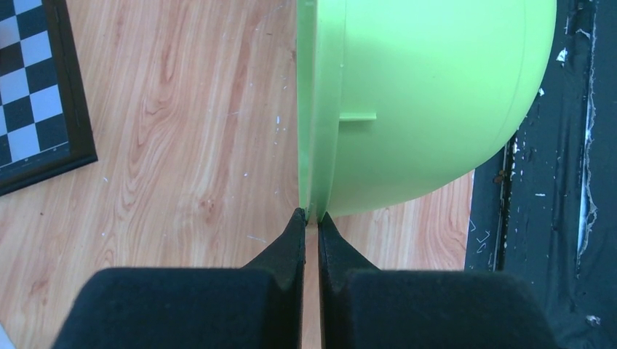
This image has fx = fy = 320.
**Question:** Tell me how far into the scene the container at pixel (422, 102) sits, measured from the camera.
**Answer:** Somewhere near 3.6 inches.

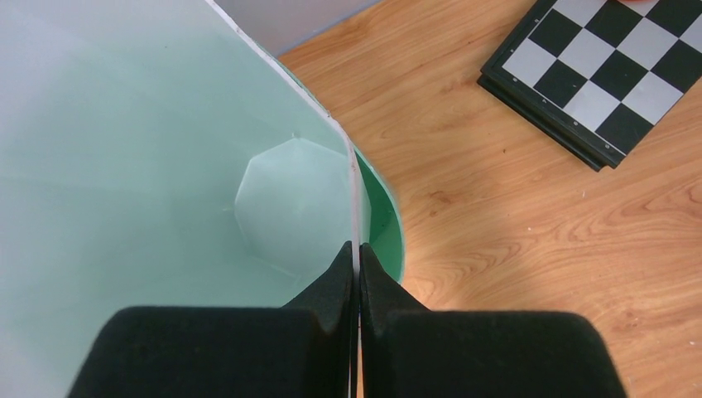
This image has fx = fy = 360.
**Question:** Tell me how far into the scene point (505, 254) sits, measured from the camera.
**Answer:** Somewhere near 15.2 inches.

